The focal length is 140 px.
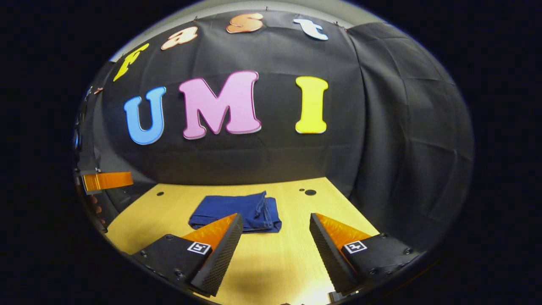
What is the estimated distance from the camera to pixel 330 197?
55.5cm

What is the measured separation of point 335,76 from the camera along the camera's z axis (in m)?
0.557

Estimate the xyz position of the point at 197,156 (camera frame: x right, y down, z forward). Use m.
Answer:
(-0.362, 0.006, 0.587)

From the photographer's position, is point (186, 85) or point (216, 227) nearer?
point (216, 227)

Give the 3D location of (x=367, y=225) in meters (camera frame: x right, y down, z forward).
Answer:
(0.348, 0.287, 0.336)

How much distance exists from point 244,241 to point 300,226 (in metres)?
0.198

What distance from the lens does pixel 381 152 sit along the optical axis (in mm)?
598

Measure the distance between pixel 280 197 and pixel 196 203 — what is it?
0.394 meters

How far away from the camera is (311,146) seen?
2.160ft

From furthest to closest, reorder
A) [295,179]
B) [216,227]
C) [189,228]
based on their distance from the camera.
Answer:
[295,179], [189,228], [216,227]

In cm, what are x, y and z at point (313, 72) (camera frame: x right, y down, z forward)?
(21.1, -47.5, 53.4)

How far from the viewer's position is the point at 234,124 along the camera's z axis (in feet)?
1.813

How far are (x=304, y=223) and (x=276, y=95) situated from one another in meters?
0.597

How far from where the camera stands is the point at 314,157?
68.6 cm

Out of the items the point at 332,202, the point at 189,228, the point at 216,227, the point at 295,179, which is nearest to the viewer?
the point at 216,227

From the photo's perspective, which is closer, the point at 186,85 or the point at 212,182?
the point at 186,85

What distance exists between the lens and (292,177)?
2.333 feet

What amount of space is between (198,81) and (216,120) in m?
0.242

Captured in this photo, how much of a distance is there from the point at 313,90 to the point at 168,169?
2.913 feet

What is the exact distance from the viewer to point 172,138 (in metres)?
0.524

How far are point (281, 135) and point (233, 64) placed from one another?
45.5 centimetres

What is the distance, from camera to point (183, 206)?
1.565ft
